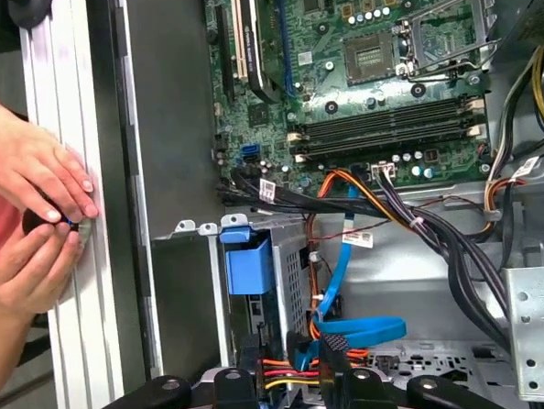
From the camera, how far is the surface at (x=41, y=24) (cm)? Round it. Tell me briefly.
Answer: Estimated at 49 cm.
Tell me the distance between the camera and the surface at (x=326, y=368). Give it in cm. Round it. Tell me briefly.
Answer: Estimated at 13 cm.
Where along the depth axis is the surface at (x=374, y=238), counting from the camera (cm)? Round it. Tell me briefly.
Answer: Depth: 34 cm.
Which is farther from the spot the photo was taken from, the surface at (x=296, y=326) or the surface at (x=279, y=166)? Tell me briefly.
Answer: I'd go with the surface at (x=279, y=166).
Depth estimate for the surface at (x=80, y=66), please. Give it in cm. Round it. Tell me briefly.
Answer: About 47 cm.
Would the surface at (x=116, y=78) be more than 30 cm from the camera in this shot? (yes/no)
Answer: no
How far is the surface at (x=41, y=24) to the surface at (x=116, y=78) (cm)? Round it. Tell me briefly.
Answer: 38 cm or so.
